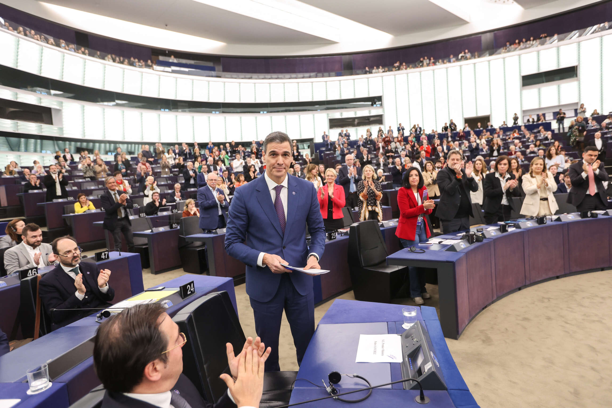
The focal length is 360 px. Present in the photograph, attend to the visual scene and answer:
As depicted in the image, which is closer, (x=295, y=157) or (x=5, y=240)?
(x=5, y=240)

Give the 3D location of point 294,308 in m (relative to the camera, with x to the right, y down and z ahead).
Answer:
(-0.06, 0.54, 1.89)

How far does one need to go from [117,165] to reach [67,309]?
9.30 m

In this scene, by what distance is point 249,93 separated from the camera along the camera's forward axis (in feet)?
72.9

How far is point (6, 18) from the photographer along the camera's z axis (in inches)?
584

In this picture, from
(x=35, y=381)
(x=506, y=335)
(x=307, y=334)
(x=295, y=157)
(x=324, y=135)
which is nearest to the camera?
(x=35, y=381)

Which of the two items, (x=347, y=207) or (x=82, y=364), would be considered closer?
(x=82, y=364)

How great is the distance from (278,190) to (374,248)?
219 centimetres

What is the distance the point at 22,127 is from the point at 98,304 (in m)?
14.7

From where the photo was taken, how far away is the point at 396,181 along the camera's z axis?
891 cm

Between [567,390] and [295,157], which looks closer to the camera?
[567,390]

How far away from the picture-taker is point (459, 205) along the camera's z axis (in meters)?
3.88

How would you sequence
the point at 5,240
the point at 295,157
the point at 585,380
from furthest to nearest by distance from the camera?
the point at 295,157 > the point at 5,240 > the point at 585,380

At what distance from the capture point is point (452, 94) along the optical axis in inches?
845

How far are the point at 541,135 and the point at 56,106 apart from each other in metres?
18.6

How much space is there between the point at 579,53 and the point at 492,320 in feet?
67.8

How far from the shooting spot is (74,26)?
55.9 feet

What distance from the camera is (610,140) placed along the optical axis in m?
9.55

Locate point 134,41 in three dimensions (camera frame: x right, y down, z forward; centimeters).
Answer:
(-897, -853, 1900)

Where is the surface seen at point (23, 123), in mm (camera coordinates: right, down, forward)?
(-10533, -3003, 13516)

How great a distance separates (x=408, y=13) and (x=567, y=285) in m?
19.5

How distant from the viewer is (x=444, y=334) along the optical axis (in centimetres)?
295

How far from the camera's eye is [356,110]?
75.7 feet
